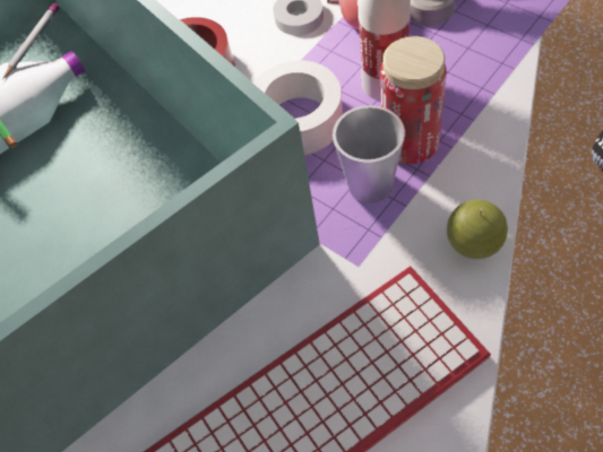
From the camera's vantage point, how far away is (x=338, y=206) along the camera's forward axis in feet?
2.701

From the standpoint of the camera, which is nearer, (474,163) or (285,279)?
(285,279)

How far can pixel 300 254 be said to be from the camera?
0.783 metres

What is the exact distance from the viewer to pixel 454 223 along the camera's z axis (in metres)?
0.738

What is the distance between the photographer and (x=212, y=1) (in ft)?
3.387

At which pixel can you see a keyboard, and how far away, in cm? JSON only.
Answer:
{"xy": [313, 406], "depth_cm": 68.8}

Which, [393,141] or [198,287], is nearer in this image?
[198,287]

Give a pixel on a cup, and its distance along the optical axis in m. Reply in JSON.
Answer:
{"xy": [369, 142], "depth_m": 0.812}

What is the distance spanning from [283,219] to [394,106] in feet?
0.596

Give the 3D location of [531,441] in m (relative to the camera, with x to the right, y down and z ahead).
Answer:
(0.518, 0.486, 1.533)

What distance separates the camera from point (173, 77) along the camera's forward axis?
0.796 meters

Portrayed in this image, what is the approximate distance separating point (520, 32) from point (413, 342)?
0.483 m

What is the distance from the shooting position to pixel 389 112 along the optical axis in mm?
762

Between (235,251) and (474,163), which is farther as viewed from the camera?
(474,163)

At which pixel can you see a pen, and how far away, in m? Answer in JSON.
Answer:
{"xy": [31, 40], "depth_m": 0.879}

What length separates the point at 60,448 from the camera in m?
0.700

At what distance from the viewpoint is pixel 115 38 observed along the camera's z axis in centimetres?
90.1

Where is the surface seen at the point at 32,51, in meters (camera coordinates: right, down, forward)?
(-0.388, -0.252, 1.013)

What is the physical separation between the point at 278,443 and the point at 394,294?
197mm

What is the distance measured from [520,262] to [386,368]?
3.842 feet
